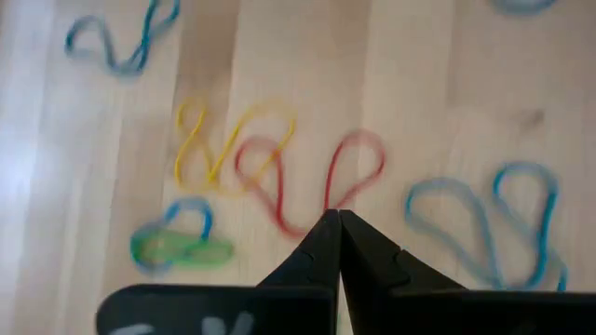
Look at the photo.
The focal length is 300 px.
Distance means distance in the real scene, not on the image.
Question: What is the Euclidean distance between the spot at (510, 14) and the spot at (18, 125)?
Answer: The estimated distance from the spot at (18, 125) to the spot at (510, 14) is 0.390 meters.

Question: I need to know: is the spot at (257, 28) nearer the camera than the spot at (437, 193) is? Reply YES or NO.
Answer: NO

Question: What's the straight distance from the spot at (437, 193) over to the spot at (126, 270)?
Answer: The actual distance between the spot at (437, 193) and the spot at (126, 270) is close to 0.224 meters.

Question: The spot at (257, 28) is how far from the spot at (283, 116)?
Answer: The distance from the spot at (283, 116) to the spot at (257, 28) is 0.067 meters.

